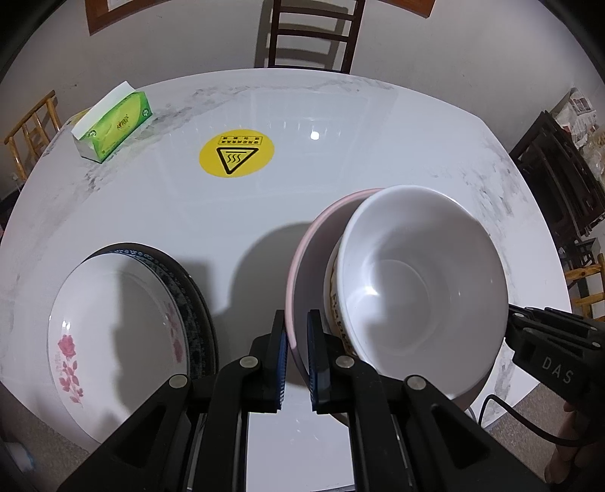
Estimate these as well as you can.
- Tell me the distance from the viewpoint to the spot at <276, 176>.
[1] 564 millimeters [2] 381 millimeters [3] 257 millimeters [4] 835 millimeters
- [3]
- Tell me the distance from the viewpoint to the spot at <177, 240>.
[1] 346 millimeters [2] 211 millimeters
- [2]
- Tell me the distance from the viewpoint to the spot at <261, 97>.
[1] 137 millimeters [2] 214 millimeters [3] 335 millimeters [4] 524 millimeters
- [3]
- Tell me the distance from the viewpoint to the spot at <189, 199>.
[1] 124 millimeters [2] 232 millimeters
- [2]
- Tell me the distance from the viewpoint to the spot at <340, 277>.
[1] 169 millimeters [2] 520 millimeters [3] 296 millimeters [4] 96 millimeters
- [4]
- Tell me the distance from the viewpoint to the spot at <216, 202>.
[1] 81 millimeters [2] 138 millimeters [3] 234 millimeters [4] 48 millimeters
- [3]
